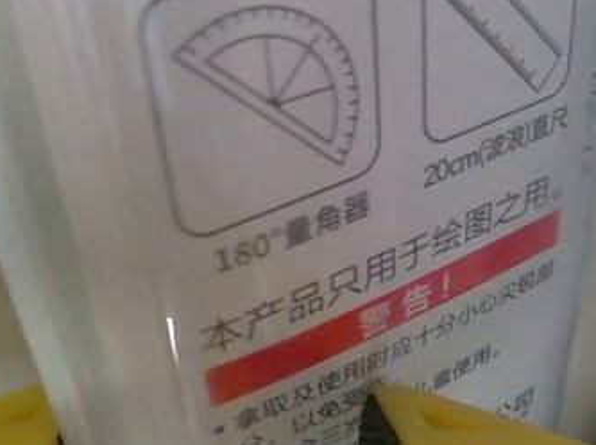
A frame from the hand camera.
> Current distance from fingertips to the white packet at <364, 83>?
The separation between the fingertips and the white packet at <364, 83> measures 2in.
